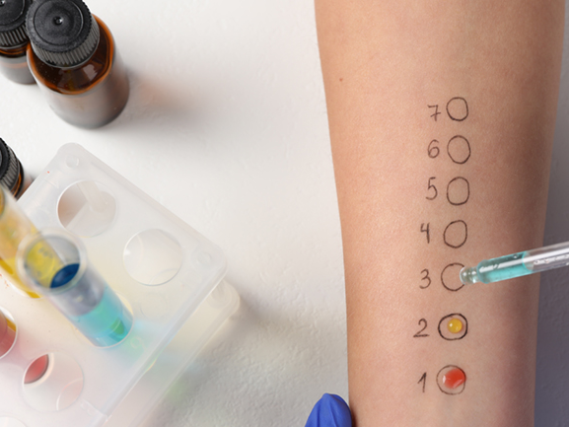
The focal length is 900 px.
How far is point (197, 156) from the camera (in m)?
0.337
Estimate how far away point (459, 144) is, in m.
0.283
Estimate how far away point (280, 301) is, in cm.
32.7
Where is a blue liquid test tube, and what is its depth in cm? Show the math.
Pixel: (75, 287)
Edges: (31, 239), (122, 339)
Apparent size = √((122 − 31)² + (339 − 239)²) = 135 px
Real size ≈ 4.1 cm
Distance = focal length × real size ÷ apparent size = 900 × 4.1 ÷ 135 = 27.3 cm
